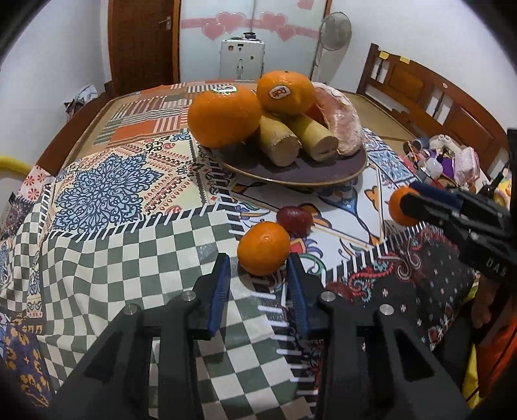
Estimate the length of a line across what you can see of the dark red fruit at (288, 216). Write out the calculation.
Real size ≈ 2.7 cm
Opposite edges: (277, 211), (310, 227)
Apparent size = √((310 - 277)² + (227 - 211)²) = 37 px
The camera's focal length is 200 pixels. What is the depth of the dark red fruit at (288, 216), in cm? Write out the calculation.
Distance = focal length × real size / apparent size = 200 × 2.7 / 37 = 14.6 cm
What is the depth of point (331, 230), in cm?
15.6
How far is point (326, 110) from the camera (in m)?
0.210
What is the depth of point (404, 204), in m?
0.128
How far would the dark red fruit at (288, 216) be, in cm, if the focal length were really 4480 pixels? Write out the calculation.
Distance = focal length × real size / apparent size = 4480 × 2.7 / 37 = 326.9 cm
